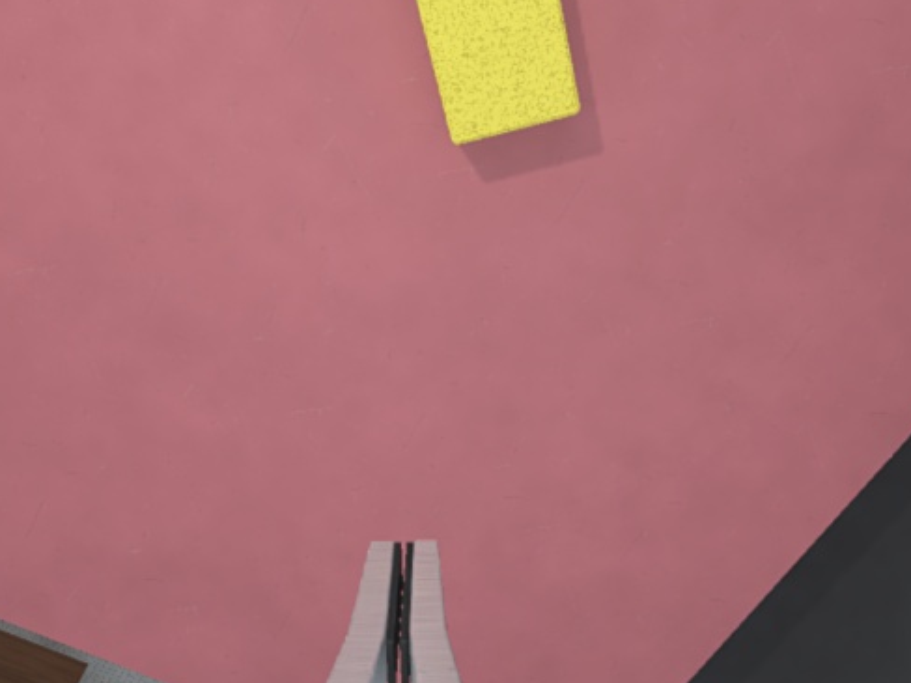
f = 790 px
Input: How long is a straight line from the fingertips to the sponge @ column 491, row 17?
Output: Estimated at 262 mm.
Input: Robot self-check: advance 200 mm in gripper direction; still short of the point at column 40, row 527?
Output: yes
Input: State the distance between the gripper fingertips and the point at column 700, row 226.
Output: Distance is 312 mm.
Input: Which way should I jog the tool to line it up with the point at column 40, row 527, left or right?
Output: For the point at column 40, row 527, it's left.
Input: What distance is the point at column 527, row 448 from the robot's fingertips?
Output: 305 mm from the fingertips.
